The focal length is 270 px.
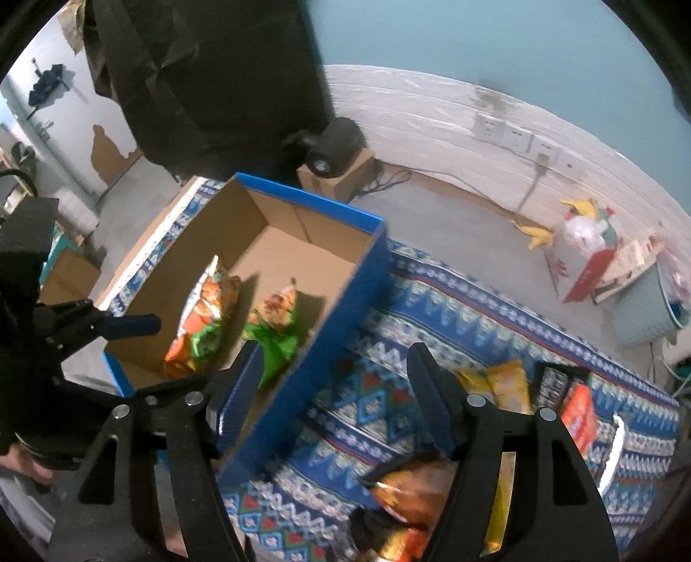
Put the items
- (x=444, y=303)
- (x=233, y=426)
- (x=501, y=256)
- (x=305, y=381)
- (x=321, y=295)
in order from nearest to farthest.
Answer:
(x=233, y=426)
(x=305, y=381)
(x=444, y=303)
(x=321, y=295)
(x=501, y=256)

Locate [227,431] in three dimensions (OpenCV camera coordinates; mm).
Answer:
(-34, 48, 69)

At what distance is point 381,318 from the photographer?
0.297 m

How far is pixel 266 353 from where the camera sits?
25.8 cm

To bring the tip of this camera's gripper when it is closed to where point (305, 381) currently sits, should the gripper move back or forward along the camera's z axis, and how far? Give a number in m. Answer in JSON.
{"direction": "forward", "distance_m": 0.092}

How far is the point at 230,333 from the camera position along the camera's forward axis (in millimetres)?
336

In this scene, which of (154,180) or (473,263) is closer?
(473,263)

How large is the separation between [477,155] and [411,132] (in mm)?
224

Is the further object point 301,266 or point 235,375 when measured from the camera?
point 301,266

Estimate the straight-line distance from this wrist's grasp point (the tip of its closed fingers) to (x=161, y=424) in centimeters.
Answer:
8.8

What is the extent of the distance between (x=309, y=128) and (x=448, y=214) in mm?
549

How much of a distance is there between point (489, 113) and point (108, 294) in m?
1.019

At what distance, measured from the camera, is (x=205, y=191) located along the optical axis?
0.495 meters

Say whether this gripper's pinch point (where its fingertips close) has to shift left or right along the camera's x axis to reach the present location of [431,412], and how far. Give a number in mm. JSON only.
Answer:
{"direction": "right", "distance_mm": 32}

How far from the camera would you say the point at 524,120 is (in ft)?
1.517

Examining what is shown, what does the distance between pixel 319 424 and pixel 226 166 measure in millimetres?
677

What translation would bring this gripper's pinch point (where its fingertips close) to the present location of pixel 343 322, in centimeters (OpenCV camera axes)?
(0.8, 0.3, 11.2)

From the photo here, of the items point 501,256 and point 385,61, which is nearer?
point 385,61

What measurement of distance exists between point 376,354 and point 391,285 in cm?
8.7

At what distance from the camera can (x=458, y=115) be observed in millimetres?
587

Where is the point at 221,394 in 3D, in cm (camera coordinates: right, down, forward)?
(-3.7, 3.8, 7.7)

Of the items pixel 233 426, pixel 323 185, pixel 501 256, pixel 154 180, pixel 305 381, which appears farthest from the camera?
pixel 154 180

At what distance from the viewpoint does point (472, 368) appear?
0.255 meters

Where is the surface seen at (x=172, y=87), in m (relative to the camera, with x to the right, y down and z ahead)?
(-0.360, -0.426, 0.390)

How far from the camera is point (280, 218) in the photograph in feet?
1.188

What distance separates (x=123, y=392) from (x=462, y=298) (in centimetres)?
39.8

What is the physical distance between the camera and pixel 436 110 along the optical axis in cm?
61.7
